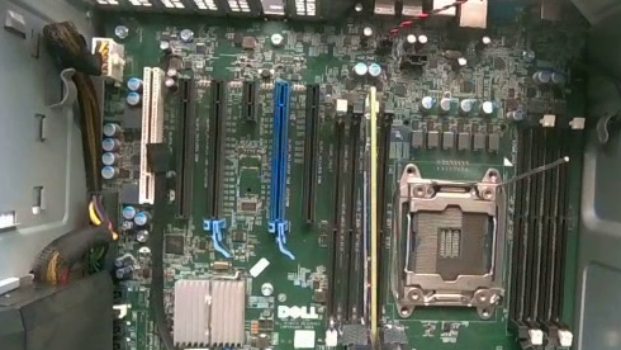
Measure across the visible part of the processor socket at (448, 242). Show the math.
True size ≈ 8.4 cm
Opposite edges: (446, 306), (450, 182)
Size in the image = sqrt((450 - 446)^2 + (306 - 182)^2) = 124 px
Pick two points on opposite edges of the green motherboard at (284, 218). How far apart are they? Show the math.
True size ≈ 30.5 cm
Opposite edges: (119, 224), (577, 208)
Size in the image = sqrt((577 - 119)^2 + (224 - 208)^2) = 458 px
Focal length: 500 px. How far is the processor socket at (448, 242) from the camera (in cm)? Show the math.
Depth = focal length * true size / size in the image = 500 * 8.4 / 124 = 33.9 cm
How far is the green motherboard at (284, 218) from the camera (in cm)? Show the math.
Depth = focal length * true size / size in the image = 500 * 30.5 / 458 = 33.3 cm
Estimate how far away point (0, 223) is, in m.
0.233
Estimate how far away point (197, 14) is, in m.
0.325
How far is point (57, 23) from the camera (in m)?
0.258
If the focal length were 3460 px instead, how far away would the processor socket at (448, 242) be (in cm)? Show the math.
Depth = focal length * true size / size in the image = 3460 * 8.4 / 124 = 234.4 cm
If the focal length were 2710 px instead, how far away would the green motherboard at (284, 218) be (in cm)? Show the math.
Depth = focal length * true size / size in the image = 2710 * 30.5 / 458 = 180.5 cm
